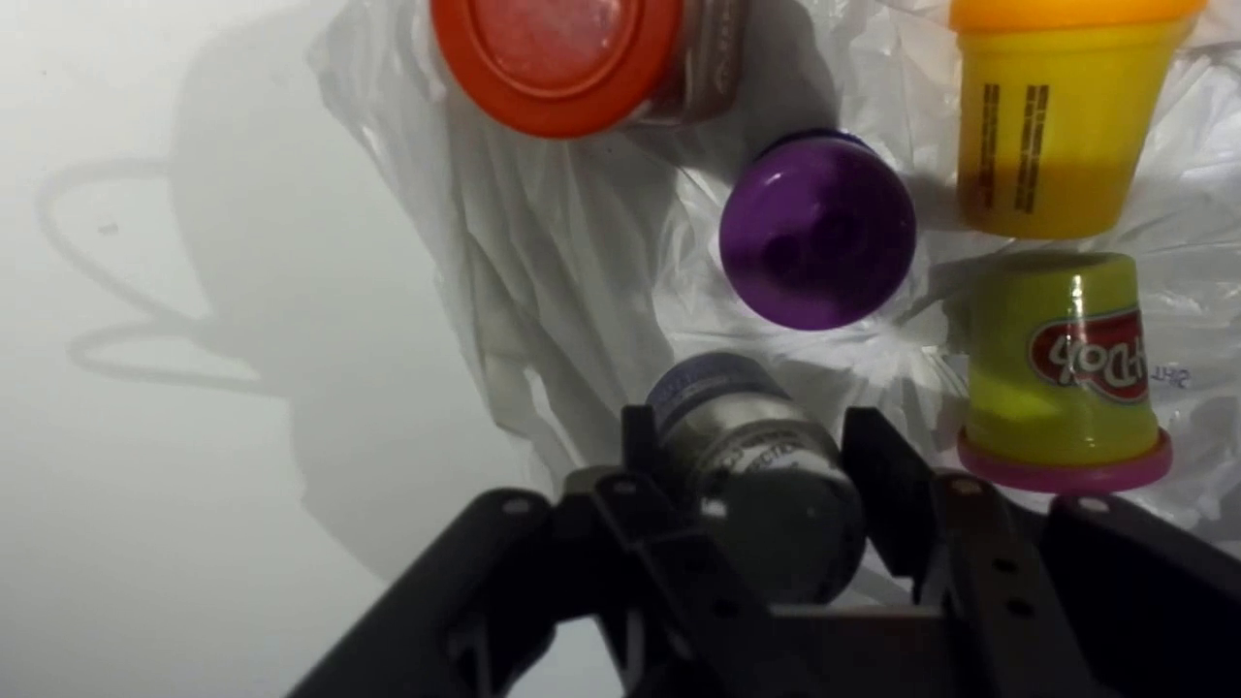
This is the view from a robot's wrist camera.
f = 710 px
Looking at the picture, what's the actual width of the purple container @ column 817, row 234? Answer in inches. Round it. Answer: ~2 in
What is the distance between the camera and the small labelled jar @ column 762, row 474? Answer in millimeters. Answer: ~136 mm
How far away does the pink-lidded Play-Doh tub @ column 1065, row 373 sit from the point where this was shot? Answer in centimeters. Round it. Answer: ~18 cm
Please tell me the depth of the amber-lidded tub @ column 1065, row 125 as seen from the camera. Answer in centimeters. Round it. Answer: ~16 cm
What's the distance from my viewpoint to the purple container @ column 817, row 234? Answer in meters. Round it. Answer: ~0.17 m
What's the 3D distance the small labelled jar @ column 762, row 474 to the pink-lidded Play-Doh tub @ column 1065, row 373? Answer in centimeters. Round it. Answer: ~10 cm
